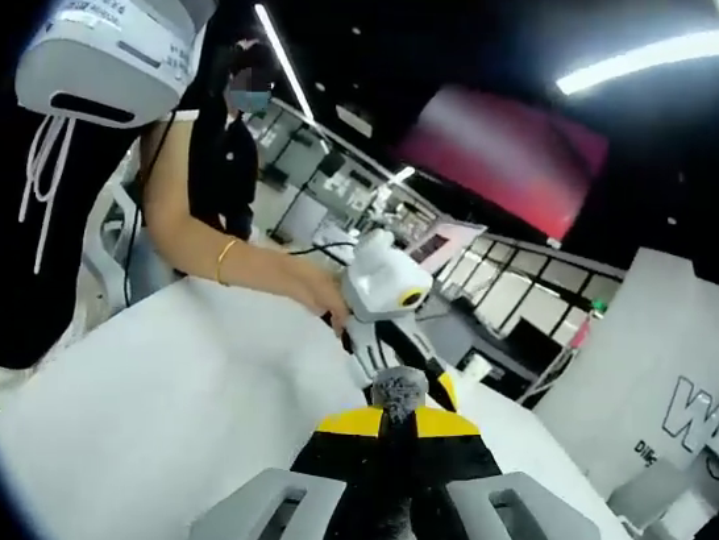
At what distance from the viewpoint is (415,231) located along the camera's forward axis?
17.239 feet

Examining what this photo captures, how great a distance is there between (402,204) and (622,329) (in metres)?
4.262

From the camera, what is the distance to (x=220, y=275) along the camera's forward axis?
0.324 metres

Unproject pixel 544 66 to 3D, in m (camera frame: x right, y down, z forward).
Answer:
(1.251, -1.485, 1.247)

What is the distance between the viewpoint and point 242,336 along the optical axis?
35.4cm

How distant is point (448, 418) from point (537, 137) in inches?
28.94

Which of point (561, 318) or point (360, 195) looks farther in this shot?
point (360, 195)

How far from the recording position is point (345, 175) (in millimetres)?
4955

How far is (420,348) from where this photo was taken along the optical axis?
298 mm

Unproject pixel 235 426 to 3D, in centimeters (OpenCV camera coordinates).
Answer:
(-12.3, 14.6, 21.7)

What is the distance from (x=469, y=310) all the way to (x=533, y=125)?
8.369 ft

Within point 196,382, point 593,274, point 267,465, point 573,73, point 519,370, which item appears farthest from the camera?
point 593,274

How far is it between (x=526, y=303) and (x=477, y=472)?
4462 millimetres

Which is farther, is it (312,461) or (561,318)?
(561,318)

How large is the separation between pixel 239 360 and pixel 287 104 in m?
5.464

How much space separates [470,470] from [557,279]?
438.0 centimetres

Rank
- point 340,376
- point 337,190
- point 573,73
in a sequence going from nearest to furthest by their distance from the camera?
1. point 340,376
2. point 573,73
3. point 337,190

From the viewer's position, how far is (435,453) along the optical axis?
0.069m

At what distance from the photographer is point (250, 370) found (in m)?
0.304

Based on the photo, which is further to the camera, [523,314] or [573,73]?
[523,314]

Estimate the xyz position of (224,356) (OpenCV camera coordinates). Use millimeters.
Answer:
(-163, 100, 294)

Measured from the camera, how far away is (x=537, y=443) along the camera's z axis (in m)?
0.592

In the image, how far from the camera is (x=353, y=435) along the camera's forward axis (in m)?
0.080
